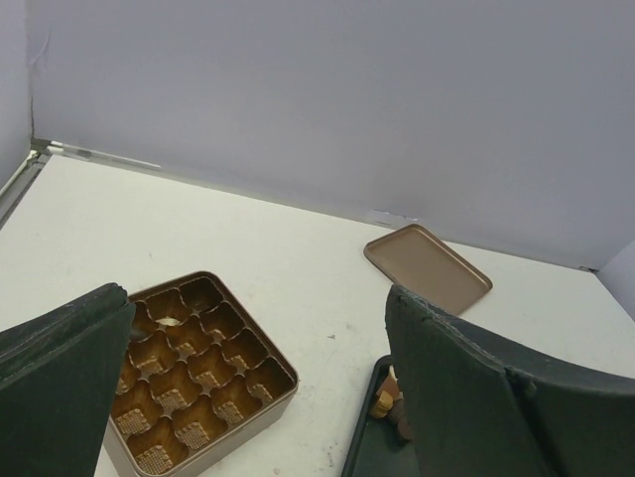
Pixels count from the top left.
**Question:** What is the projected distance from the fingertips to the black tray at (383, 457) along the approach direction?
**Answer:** Around 3.5 centimeters forward.

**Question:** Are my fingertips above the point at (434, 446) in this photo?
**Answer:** Yes.

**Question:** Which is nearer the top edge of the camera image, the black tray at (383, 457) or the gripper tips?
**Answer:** The gripper tips are closer to the top edge than the black tray at (383, 457).

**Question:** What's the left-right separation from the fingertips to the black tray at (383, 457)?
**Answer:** From here, 13.1 centimeters right.

